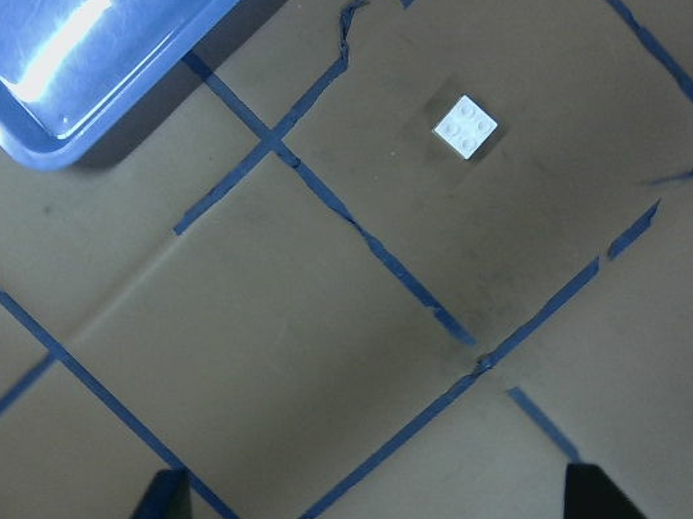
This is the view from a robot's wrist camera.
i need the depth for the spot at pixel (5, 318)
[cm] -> I'd say 48.1 centimeters.
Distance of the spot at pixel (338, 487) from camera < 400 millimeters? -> no
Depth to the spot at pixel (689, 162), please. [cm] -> 45.2 centimeters from the camera.
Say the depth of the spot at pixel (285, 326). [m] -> Approximately 0.477 meters.
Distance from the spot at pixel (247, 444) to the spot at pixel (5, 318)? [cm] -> approx 21.6 centimeters
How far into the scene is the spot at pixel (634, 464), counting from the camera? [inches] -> It's 19.3 inches away.
